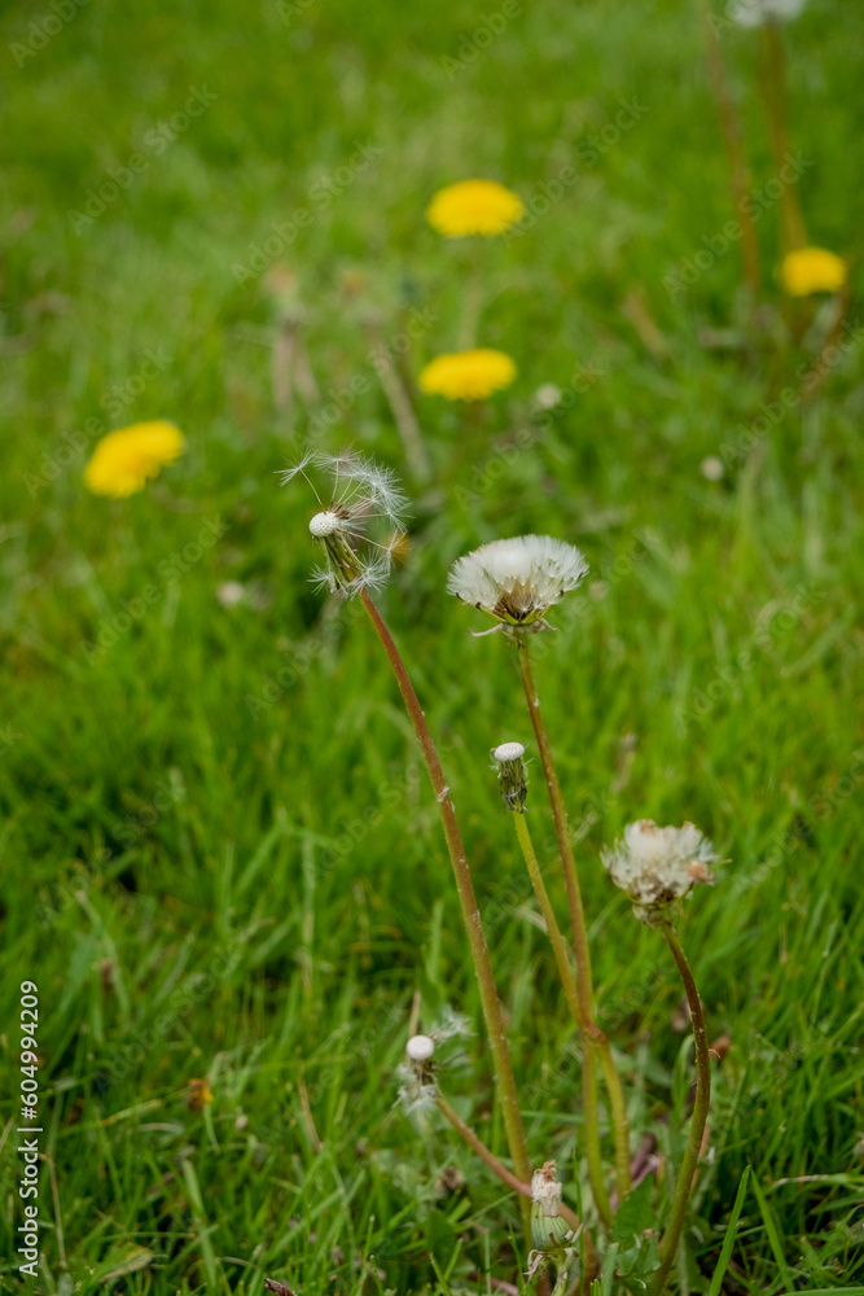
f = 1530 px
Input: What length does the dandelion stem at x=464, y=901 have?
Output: 0.143 metres
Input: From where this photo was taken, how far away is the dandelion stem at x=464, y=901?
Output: 0.331 metres
